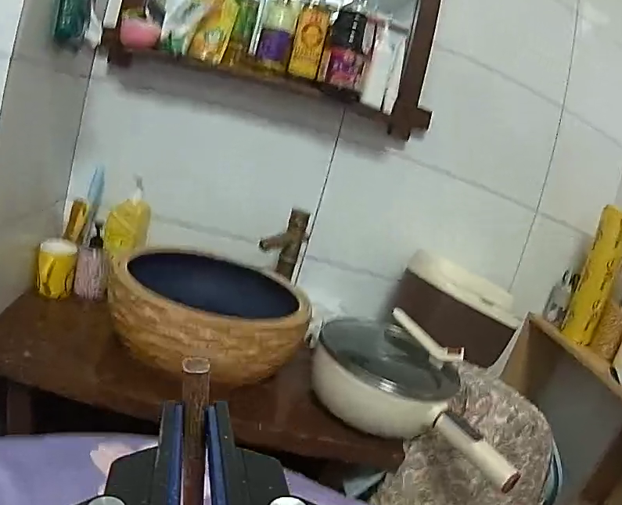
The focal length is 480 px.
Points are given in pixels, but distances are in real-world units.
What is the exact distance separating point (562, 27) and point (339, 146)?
75.8 centimetres

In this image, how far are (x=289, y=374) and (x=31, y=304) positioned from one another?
54.1 centimetres

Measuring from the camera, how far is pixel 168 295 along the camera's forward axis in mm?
956

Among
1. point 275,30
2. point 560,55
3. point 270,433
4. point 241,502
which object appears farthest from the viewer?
point 560,55

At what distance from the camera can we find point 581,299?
1.127 metres

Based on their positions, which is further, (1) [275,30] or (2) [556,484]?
(2) [556,484]

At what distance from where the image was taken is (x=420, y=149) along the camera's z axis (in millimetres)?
1134

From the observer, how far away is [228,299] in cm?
100.7

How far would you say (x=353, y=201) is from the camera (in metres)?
1.140

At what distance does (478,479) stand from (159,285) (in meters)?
0.737

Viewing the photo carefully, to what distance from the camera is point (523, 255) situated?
124.5cm

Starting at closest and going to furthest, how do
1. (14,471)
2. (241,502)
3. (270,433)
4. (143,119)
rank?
(241,502), (14,471), (270,433), (143,119)

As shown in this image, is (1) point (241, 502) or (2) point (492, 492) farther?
(2) point (492, 492)

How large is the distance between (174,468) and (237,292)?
93.6 cm

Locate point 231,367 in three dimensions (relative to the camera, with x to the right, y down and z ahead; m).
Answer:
(-0.125, 0.185, 0.750)

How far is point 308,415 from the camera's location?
0.804 meters

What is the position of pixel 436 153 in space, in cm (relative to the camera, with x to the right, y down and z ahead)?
(31.6, -24.1, 114.2)

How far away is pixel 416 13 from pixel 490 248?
611 mm

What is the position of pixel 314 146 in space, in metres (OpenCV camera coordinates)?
(0.013, -0.243, 1.095)

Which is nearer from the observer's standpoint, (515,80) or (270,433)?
(270,433)

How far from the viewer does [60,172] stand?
0.949 metres

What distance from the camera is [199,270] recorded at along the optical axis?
1011 mm
